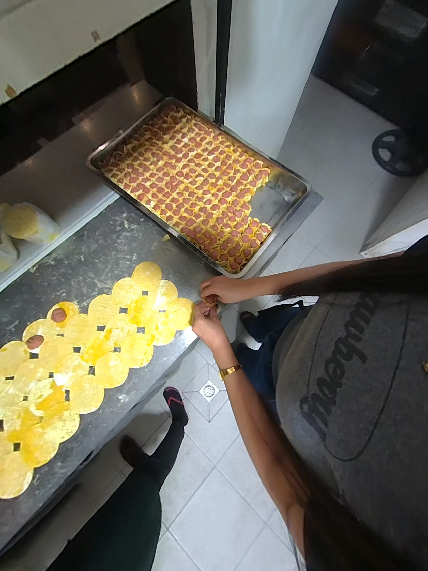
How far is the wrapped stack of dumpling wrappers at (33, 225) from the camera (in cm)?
51.4
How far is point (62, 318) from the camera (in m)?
0.479
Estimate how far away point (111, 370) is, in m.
0.463
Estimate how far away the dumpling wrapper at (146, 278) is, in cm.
52.7
